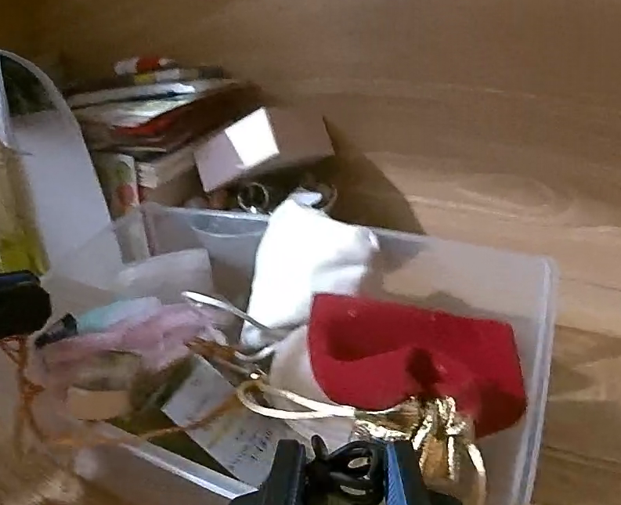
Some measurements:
What is the distance between the camera and the point at 90,482? Round it. -> 21 centimeters
camera to the point at 396,246 longer than camera to the point at 25,294? -> yep
Okay, the point at 161,473 versus the point at 463,268: which one's closer to the camera? -> the point at 161,473
What is the Euclidean distance between the point at 90,482 and the point at 396,246? Round it. -> 20 centimeters
Given the point at 200,262 and the point at 214,423, return the one farther from the camera. -> the point at 200,262
